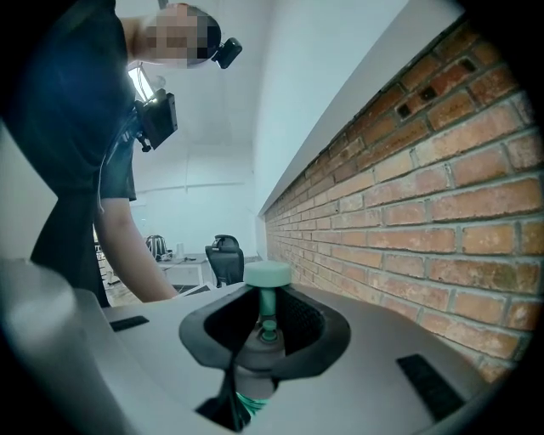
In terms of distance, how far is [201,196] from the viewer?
2.361 metres

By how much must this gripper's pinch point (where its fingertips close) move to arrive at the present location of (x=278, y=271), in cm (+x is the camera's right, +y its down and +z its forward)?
(1.4, -1.5, -1.2)

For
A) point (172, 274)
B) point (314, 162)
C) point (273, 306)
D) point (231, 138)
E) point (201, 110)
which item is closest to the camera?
point (273, 306)

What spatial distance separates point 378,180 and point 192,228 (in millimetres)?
2676

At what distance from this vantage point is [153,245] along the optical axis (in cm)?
150.0

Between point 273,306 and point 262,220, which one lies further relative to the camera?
point 262,220

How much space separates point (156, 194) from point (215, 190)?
1311mm

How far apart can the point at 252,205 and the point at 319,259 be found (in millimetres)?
2084

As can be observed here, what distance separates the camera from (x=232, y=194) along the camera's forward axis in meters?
2.486

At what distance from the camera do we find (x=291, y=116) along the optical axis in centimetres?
47.3

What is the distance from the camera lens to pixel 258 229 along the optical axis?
8.023ft

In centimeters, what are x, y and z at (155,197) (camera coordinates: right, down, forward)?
(-236.8, -50.0, 215.8)

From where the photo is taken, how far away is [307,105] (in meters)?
0.330

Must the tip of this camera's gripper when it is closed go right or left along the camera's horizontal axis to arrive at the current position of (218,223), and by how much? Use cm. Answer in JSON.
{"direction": "left", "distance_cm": 95.7}

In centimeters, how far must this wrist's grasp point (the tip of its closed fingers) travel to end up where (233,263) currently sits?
112.9

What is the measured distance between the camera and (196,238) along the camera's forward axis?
7.418 feet

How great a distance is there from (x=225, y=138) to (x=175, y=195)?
1.609 meters

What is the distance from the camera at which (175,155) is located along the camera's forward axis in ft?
7.513

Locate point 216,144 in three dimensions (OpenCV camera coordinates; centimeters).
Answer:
(-118.6, -174.7, 252.1)

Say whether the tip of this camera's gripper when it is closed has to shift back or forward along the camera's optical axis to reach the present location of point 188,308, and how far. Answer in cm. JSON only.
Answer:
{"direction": "back", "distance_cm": 4.8}

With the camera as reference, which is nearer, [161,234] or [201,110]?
[201,110]

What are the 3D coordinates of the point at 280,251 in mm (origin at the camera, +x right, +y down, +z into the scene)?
(124, 334, 1411)

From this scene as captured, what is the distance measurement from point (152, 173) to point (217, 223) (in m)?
1.914

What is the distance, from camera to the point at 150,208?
211.6 cm

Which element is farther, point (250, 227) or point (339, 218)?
point (250, 227)

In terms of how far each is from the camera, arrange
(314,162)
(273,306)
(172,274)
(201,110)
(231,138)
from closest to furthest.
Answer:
(273,306)
(314,162)
(201,110)
(172,274)
(231,138)

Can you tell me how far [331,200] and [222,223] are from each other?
2.217m
